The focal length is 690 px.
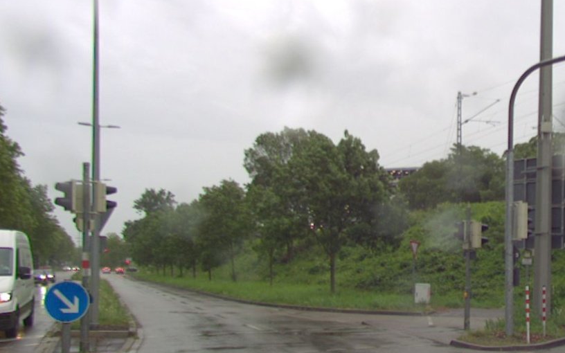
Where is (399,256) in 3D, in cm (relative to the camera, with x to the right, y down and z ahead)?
(764, 502, 4459)

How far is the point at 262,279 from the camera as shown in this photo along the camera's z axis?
6200 cm

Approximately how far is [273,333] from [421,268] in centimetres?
2144

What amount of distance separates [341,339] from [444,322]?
25.9 feet

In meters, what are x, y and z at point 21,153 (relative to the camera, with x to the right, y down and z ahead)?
(-21.38, -1.62, 64.54)

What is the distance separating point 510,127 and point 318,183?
20.3 m

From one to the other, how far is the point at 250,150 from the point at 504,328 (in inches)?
2162

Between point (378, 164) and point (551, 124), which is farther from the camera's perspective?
point (378, 164)

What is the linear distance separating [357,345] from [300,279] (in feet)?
127

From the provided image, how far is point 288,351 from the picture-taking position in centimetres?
1417

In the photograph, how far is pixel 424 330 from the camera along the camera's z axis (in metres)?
19.1

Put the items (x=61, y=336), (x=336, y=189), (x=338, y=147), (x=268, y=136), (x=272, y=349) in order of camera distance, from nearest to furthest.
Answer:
(x=272, y=349) < (x=61, y=336) < (x=336, y=189) < (x=338, y=147) < (x=268, y=136)

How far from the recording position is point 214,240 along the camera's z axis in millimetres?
64810

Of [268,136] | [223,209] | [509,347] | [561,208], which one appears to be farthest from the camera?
[268,136]

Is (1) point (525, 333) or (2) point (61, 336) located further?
(2) point (61, 336)

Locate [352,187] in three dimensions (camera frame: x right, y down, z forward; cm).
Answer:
(352, 49, 3456)

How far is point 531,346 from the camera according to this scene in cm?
1336

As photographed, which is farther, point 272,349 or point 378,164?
point 378,164

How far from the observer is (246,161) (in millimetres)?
70325

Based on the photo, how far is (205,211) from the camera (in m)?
66.7

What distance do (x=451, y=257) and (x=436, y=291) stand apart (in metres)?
5.05

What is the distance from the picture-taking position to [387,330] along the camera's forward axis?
19231 millimetres

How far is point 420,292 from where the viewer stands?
1165 inches
